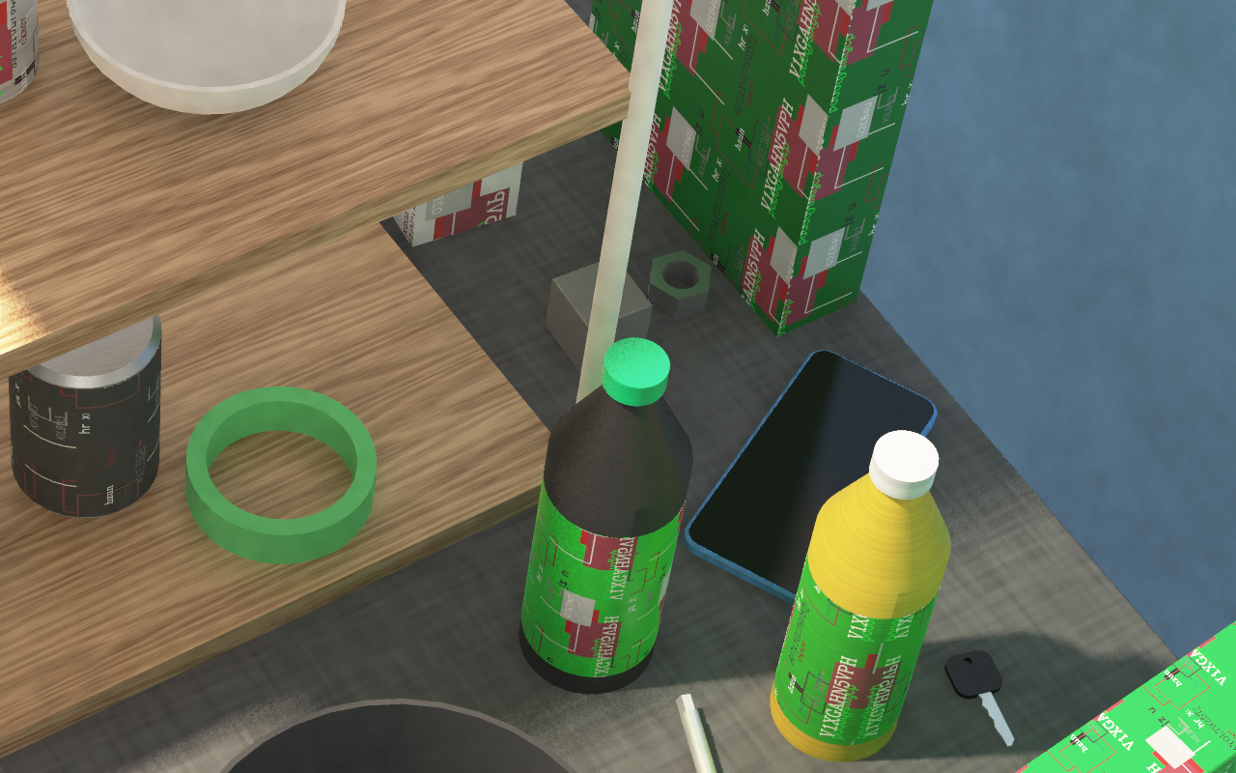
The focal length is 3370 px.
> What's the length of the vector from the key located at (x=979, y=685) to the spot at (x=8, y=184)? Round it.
0.6 metres
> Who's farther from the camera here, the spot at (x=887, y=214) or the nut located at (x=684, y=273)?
the spot at (x=887, y=214)
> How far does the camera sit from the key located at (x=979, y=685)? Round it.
1.7 metres
